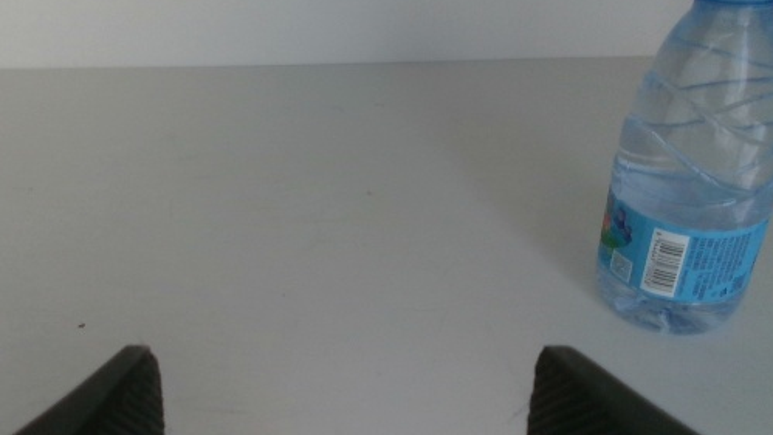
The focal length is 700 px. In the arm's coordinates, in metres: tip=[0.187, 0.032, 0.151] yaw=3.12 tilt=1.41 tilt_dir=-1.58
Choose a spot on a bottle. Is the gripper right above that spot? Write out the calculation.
Bottle: pixel (707, 126)
Spot straight below the gripper: below the image
Gap right in the image ≈ 0.146 m
Gap up in the image ≈ 0.167 m
Image right, in the arm's axes = (cos(yaw), sin(yaw)) = (cos(3.12), sin(3.12)) = (-1.000, 0.022)
Image up, in the arm's axes = (-sin(yaw), cos(yaw)) = (-0.022, -1.000)
Move = gap right · image right + gap up · image up = 0.146 · (-1.000, 0.022) + 0.167 · (-0.022, -1.000) = (-0.150, -0.164) m
Goal = tip + move = (0.187, 0.032) + (-0.150, -0.164) = (0.037, -0.132) m
Distance to move = √((-0.150)² + (-0.164)²) = 0.222 m
Lined up (within 0.02 m)? 0.222 ≥ 0.02, so no
